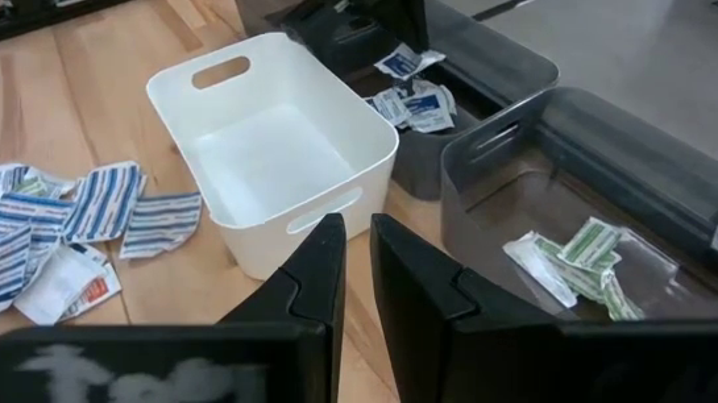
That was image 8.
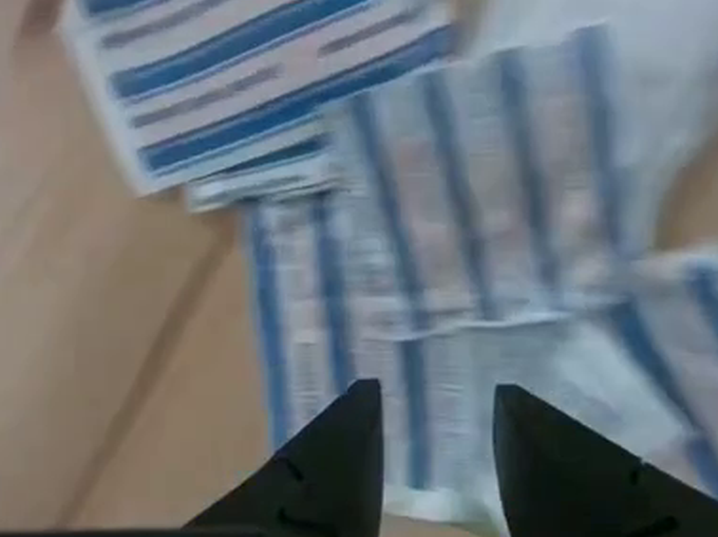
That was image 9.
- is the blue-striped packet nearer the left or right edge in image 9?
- Right.
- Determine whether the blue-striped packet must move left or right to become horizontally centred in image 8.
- Right.
